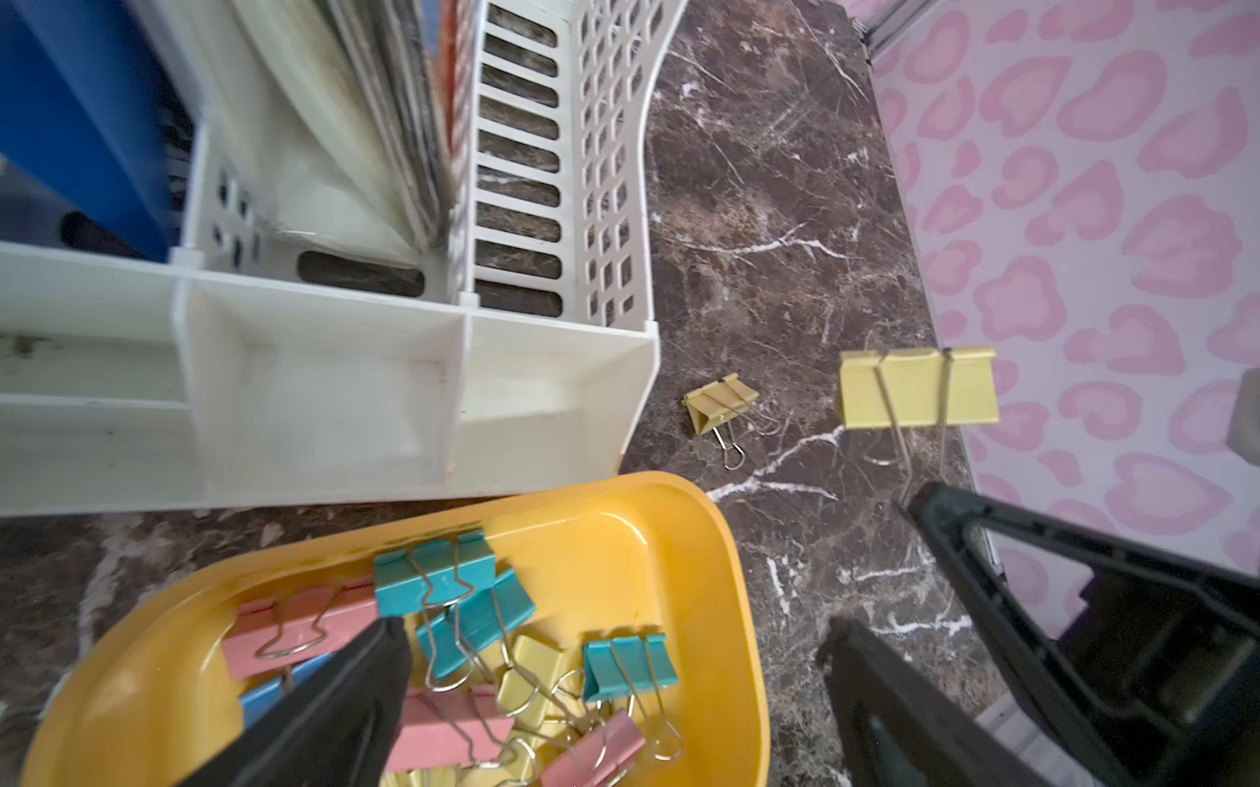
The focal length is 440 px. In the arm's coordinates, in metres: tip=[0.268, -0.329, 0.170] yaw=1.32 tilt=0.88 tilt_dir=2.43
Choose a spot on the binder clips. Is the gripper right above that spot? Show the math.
Binder clips: at (476, 614)
Spot straight below the gripper: (481, 584)
Gap right in the image: about 0.000 m
Gap up in the image: about -0.012 m
Image right, in the arm's axes = (cos(yaw), sin(yaw)) = (cos(1.32), sin(1.32)) = (0.248, 0.969)
Image up, in the arm's axes = (-sin(yaw), cos(yaw)) = (-0.969, 0.248)
Move = gap right * image right + gap up * image up = 0.000 * (0.248, 0.969) + (-0.012) * (-0.969, 0.248) = (0.012, -0.003) m
New position = tip + move = (0.268, -0.329) + (0.012, -0.003) = (0.280, -0.332) m
Length of the move = sqrt(0.012^2 + (-0.003)^2) = 0.012 m
Lined up (within 0.02 m)? 0.012 < 0.02, so yes
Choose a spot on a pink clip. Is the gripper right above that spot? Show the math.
Pink clip: at (299, 626)
Spot straight below the gripper: (481, 584)
Gap right in the image: about -0.070 m
Gap up in the image: about -0.011 m
Image right, in the arm's axes = (cos(yaw), sin(yaw)) = (cos(1.32), sin(1.32)) = (0.248, 0.969)
Image up, in the arm's axes = (-sin(yaw), cos(yaw)) = (-0.969, 0.248)
Move = gap right * image right + gap up * image up = -0.070 * (0.248, 0.969) + (-0.011) * (-0.969, 0.248) = (-0.007, -0.071) m
New position = tip + move = (0.268, -0.329) + (-0.007, -0.071) = (0.261, -0.400) m
Length of the move = sqrt((-0.007)^2 + (-0.071)^2) = 0.071 m
Lined up (within 0.02 m)? 0.071 >= 0.02, so no
